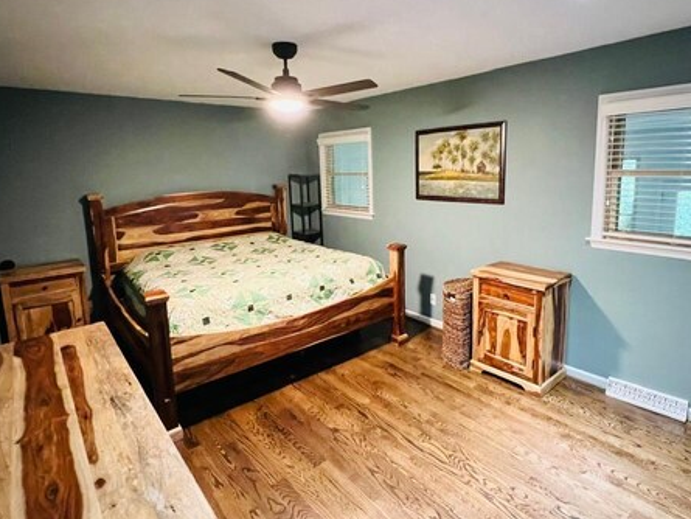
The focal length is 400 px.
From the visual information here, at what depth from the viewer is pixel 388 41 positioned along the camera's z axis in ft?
7.68

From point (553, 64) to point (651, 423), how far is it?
2439 mm

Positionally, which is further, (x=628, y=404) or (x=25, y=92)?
(x=25, y=92)

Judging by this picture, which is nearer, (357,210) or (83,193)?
(83,193)

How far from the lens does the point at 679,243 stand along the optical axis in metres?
2.36

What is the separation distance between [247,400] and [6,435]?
172 centimetres

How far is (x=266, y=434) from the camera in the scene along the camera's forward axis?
2558mm

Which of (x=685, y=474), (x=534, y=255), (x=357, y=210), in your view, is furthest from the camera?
(x=357, y=210)

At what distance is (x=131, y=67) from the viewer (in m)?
2.91

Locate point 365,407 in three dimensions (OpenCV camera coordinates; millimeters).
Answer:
(149, 962, 2767)

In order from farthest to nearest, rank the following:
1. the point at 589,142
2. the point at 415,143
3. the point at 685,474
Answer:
1. the point at 415,143
2. the point at 589,142
3. the point at 685,474

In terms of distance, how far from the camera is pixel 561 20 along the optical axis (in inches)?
79.4

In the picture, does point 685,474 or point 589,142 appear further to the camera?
point 589,142

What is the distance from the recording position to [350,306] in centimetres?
329

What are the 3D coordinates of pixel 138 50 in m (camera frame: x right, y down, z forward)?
(-1.28, -1.32, 2.50)

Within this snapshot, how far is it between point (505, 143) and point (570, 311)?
4.50ft

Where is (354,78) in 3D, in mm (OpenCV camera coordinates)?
(90, -1532, 3273)

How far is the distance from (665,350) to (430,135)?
7.91ft

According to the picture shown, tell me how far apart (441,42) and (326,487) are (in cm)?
259

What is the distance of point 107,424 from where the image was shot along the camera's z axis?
1356 mm

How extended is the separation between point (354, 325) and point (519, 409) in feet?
4.37

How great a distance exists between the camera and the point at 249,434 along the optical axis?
2571 mm

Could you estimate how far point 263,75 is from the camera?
10.3 feet
